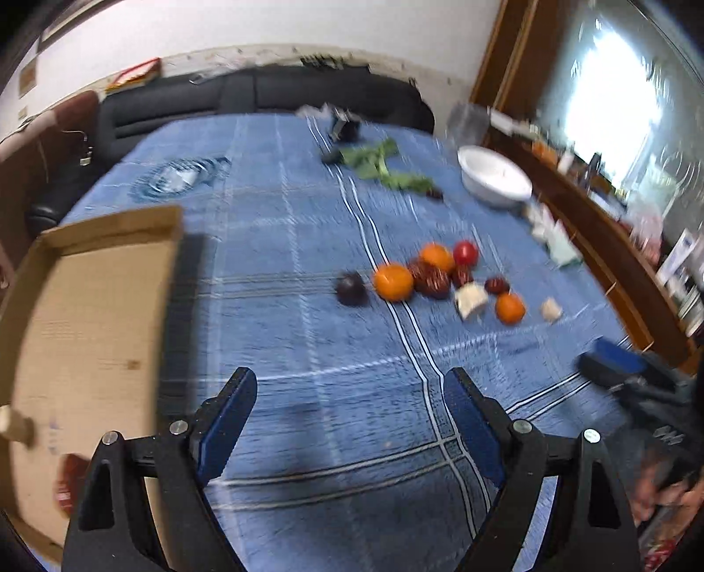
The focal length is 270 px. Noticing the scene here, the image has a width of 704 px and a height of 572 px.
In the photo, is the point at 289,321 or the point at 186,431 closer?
the point at 186,431

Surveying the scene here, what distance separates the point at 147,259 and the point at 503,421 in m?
0.281

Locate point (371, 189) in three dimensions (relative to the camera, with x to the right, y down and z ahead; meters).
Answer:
(0.027, -0.138, 0.331)

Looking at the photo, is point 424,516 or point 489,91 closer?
point 424,516

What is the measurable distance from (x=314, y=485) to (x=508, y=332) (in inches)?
8.41

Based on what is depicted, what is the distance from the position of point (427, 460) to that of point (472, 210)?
1.150ft

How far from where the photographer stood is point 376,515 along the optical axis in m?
0.118

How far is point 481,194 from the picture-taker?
1.291 feet

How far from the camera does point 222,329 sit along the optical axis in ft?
0.586

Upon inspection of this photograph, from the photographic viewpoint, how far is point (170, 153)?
1.138 ft

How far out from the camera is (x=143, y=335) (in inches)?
6.12

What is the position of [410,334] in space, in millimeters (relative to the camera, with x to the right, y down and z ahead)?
(47, 30, 209)

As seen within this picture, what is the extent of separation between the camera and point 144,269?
0.192m

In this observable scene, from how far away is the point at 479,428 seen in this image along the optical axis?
0.236 ft

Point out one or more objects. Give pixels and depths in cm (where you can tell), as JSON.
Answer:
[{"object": "cardboard box", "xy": [88, 308]}, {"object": "white bowl", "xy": [494, 176], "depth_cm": 43.7}, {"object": "dark plum", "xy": [350, 288], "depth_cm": 20.4}, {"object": "blue cloth", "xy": [273, 247], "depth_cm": 24.1}, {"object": "red tomato", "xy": [465, 253], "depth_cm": 26.7}]

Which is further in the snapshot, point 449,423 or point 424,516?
point 449,423

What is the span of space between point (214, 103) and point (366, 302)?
1285mm

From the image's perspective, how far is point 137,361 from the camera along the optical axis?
0.142 metres
